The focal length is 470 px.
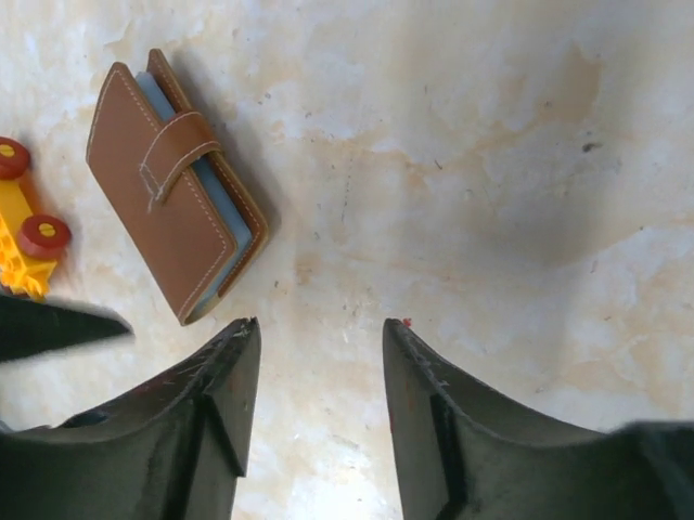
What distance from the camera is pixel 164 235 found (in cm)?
20.3

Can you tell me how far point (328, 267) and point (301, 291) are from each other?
0.018 metres

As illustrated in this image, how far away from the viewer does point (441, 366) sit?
0.334 ft

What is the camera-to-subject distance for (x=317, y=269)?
0.629 feet

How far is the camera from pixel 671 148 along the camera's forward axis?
4.88 inches

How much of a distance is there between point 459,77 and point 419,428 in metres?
0.110

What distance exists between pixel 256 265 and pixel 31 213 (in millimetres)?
189

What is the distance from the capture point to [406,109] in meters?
0.161

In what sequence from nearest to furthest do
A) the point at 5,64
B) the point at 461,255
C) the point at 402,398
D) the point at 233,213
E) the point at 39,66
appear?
the point at 402,398 < the point at 461,255 < the point at 233,213 < the point at 39,66 < the point at 5,64

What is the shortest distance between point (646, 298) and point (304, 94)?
0.440 ft

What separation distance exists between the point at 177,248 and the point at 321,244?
0.211ft

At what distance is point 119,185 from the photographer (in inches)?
8.55

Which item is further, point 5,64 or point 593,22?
point 5,64

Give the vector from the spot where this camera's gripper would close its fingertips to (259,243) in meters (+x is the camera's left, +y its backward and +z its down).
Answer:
(0.026, -0.042, -0.028)

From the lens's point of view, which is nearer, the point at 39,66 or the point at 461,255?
the point at 461,255

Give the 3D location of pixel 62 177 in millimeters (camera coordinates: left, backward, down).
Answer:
(179, -287, -52)

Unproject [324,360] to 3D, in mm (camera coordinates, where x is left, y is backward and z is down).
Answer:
(10, -198, 42)

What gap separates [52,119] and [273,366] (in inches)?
8.39

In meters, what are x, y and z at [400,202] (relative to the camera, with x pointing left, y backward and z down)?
(-0.019, -0.167, -0.021)

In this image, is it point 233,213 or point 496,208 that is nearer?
point 496,208

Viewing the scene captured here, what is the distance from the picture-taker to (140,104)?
0.194m

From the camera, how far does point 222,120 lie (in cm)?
20.6

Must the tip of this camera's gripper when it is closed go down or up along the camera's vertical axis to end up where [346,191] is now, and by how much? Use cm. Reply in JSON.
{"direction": "up", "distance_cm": 4.8}

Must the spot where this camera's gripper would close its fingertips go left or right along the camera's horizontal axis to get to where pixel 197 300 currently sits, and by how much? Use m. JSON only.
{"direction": "left", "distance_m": 0.055}

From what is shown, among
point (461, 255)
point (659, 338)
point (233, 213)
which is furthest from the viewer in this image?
point (233, 213)

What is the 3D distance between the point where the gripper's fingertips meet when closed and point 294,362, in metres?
0.065

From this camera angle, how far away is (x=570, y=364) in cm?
14.6
